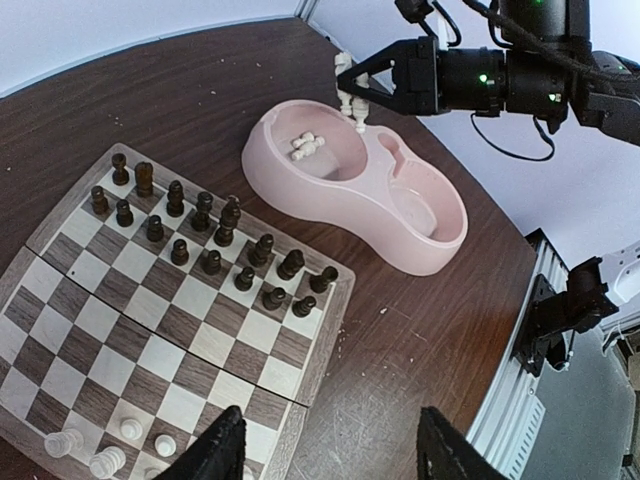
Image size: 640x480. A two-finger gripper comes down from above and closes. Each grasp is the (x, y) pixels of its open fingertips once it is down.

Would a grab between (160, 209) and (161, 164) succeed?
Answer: No

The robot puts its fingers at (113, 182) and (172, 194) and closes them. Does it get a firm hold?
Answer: No

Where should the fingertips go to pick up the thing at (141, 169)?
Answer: [[133, 197], [155, 173]]

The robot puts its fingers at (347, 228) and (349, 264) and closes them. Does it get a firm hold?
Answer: No

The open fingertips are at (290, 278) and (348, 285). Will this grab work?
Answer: No

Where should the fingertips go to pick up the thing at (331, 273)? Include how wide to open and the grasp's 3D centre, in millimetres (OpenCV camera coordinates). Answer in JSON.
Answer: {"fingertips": [[306, 268], [332, 297]], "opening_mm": 36, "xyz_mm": [-9, 30, 310]}

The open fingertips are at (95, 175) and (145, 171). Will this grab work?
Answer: No

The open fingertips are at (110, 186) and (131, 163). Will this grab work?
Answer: Yes

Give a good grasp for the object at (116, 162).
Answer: [[105, 190], [134, 159]]

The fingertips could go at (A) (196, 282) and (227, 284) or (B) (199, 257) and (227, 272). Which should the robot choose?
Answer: B

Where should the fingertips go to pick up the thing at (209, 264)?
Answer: [[197, 263], [227, 268]]

